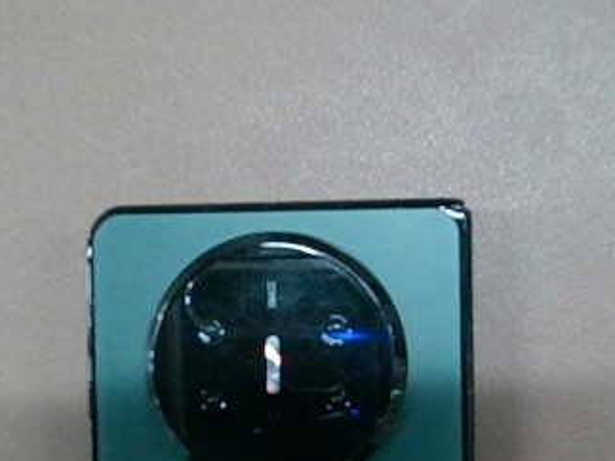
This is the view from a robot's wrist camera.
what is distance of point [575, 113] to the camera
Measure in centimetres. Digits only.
14.2
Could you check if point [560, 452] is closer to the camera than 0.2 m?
yes
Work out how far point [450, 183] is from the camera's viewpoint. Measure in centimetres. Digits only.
14.3
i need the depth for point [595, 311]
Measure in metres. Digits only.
0.138
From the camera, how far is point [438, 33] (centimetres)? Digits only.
14.6
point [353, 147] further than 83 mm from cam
yes
